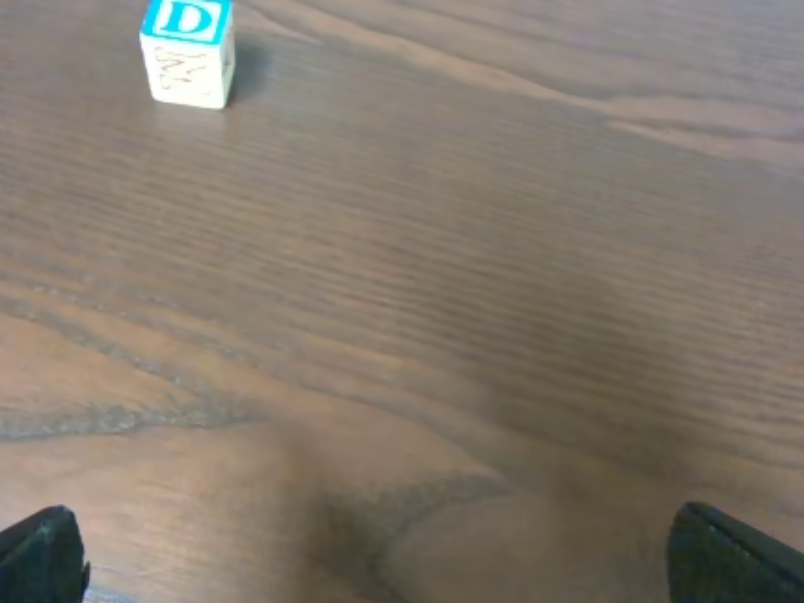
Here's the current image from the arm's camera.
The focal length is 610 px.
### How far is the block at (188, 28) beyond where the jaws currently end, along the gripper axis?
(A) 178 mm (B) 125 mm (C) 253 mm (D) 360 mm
(A)

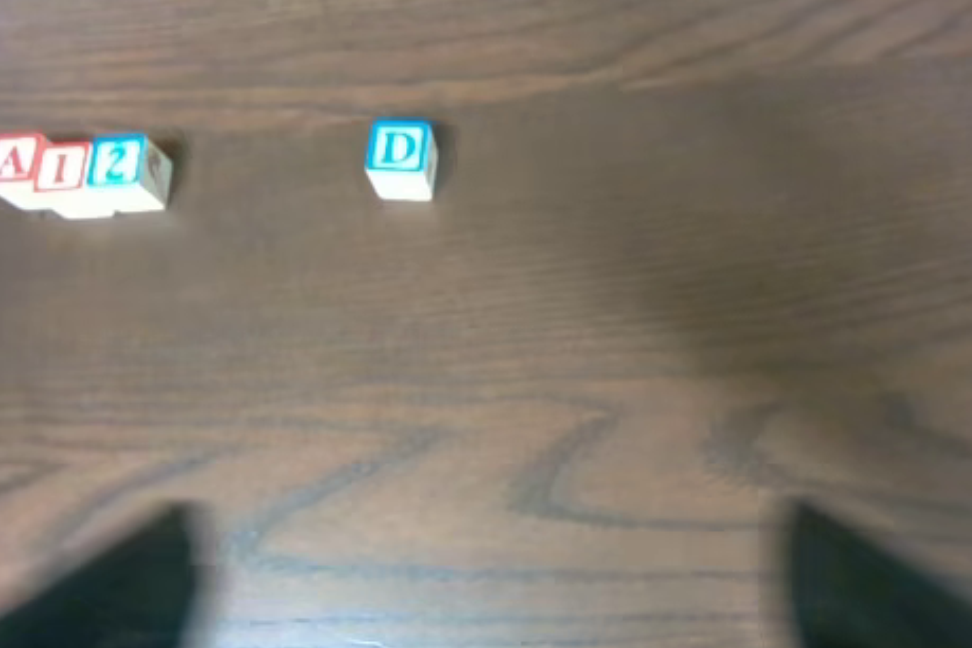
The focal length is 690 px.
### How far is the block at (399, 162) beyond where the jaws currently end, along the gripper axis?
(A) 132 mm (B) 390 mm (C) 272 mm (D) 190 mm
(C)

